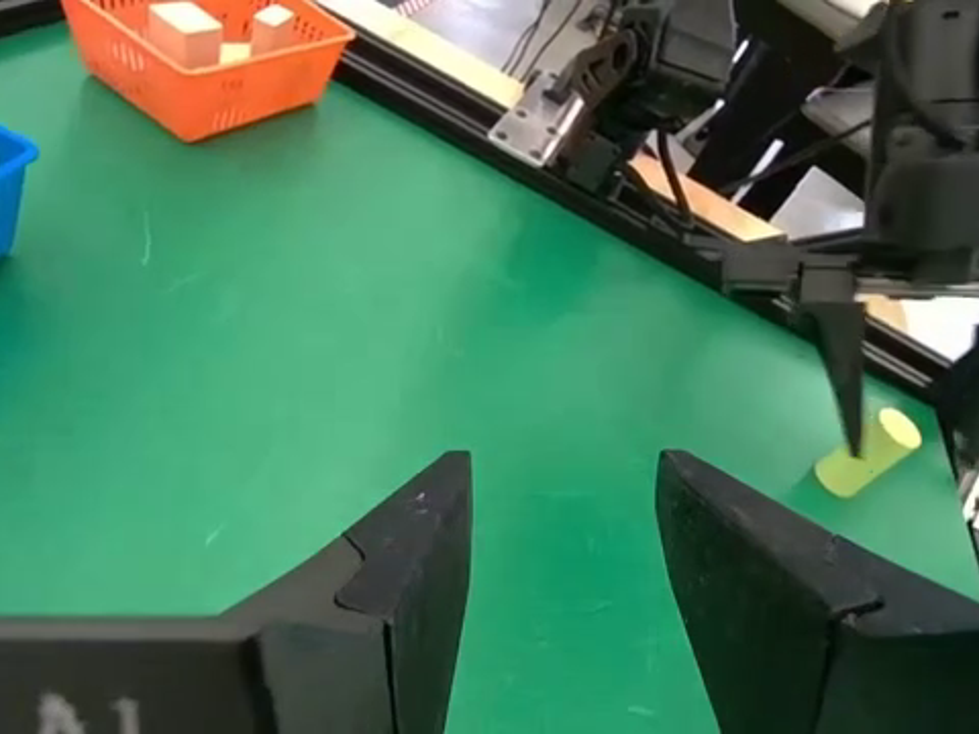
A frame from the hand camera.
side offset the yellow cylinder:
0.23m right.
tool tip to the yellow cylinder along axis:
0.27m.
